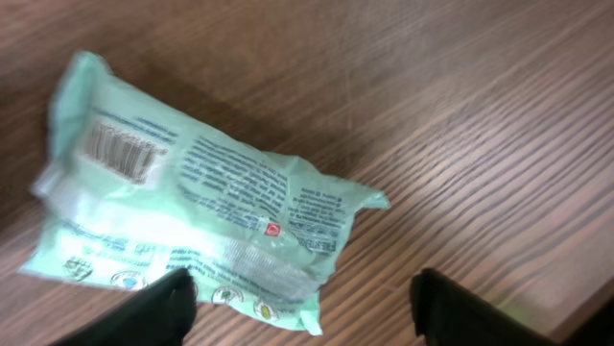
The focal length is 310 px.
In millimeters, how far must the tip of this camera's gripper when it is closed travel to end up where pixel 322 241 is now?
32

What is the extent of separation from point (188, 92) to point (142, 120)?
0.108ft

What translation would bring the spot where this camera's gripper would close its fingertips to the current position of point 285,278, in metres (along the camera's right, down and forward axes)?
(-0.008, 0.008, 0.029)

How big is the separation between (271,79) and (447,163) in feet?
0.349

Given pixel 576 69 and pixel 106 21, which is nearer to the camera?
pixel 106 21

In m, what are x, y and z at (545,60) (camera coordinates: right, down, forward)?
(0.136, -0.065, 0.176)

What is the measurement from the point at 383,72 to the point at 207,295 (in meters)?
0.127

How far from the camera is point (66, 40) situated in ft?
0.361

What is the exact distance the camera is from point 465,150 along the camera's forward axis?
17.3cm

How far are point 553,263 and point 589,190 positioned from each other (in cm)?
5.7

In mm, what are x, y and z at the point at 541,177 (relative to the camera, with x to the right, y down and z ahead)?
(149, 2, 197)

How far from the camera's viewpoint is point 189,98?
126 mm

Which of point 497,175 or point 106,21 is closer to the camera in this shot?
point 106,21

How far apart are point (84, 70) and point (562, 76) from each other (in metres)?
0.239

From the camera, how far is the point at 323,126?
0.146 m

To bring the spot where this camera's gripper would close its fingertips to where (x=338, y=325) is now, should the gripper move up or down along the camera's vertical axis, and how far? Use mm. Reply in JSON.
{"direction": "down", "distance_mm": 52}

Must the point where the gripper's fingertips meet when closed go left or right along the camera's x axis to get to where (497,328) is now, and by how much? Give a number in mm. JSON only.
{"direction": "right", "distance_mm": 38}

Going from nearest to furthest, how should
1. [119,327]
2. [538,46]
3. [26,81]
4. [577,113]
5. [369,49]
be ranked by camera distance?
1. [119,327]
2. [26,81]
3. [369,49]
4. [538,46]
5. [577,113]

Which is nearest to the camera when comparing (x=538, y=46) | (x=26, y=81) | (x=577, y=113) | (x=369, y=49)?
(x=26, y=81)

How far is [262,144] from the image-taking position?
0.139 meters

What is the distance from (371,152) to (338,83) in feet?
0.125

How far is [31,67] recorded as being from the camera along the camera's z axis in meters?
0.109

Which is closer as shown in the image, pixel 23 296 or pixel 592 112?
pixel 23 296

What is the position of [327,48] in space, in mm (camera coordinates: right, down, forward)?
(9, -55, 138)

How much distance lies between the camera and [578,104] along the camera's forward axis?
19.2 centimetres

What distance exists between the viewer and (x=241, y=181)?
0.110 meters

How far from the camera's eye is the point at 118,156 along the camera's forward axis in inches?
3.81
